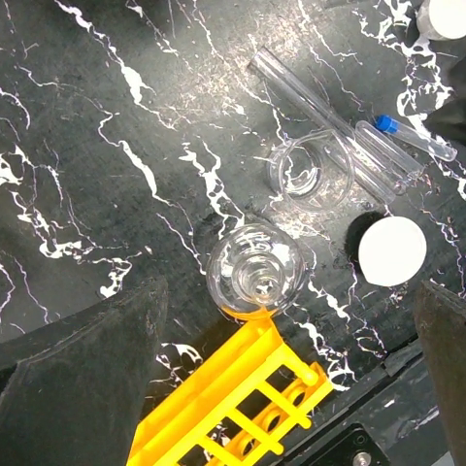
the white lid near (392, 243) left or right of hand ... right
the white lid near (392, 243) approach depth from the fingertips (centimeters) ... 15.7
left or right from the jaws to the blue cap near (386, 125) ... right
the blue cap near (386, 125) distance along gripper axis (centimeters) ... 23.1
